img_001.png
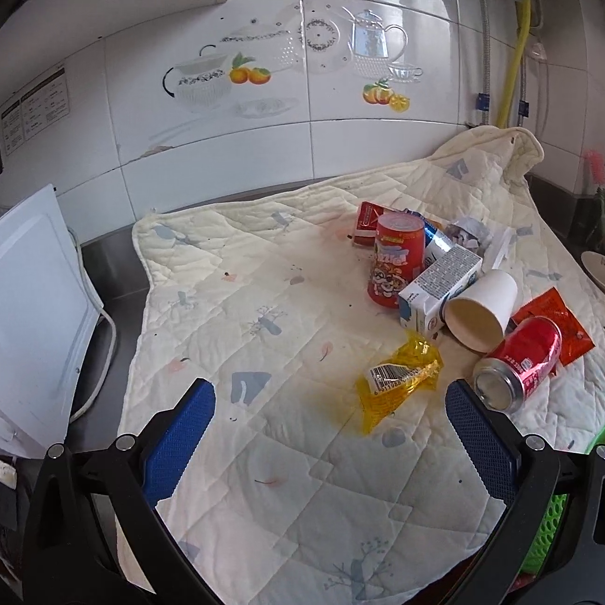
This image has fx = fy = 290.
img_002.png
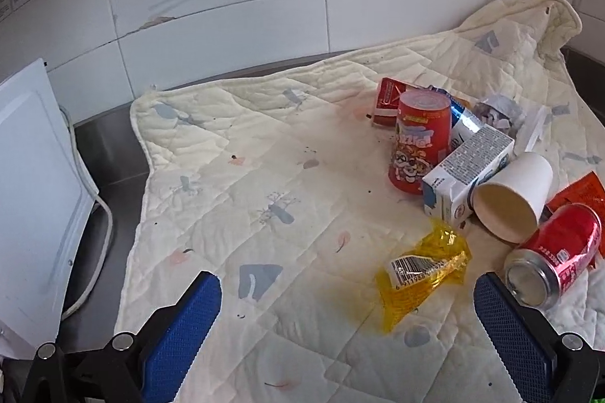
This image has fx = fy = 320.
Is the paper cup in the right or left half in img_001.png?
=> right
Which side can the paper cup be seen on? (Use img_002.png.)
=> right
